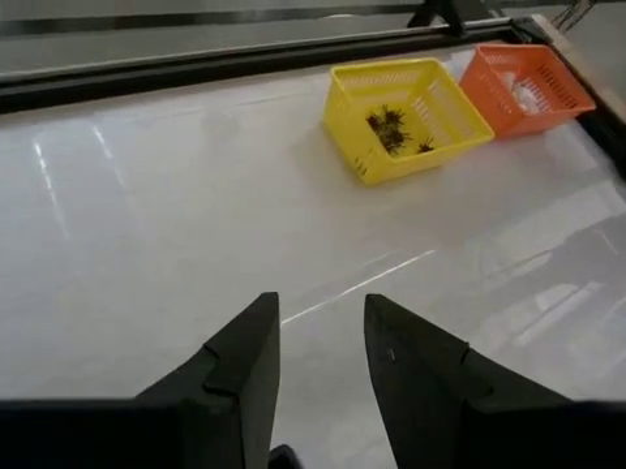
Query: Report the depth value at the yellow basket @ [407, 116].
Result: 48.9 cm.
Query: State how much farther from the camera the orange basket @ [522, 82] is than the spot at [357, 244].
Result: 23.6 cm.
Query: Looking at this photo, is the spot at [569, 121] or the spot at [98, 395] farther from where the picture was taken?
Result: The spot at [569, 121].
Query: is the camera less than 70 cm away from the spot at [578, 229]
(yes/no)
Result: Yes.
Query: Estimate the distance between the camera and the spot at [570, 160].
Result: 58.8 cm.
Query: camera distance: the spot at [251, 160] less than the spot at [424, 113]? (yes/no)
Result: Yes.
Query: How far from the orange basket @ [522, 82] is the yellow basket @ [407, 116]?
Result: 24.2 cm.
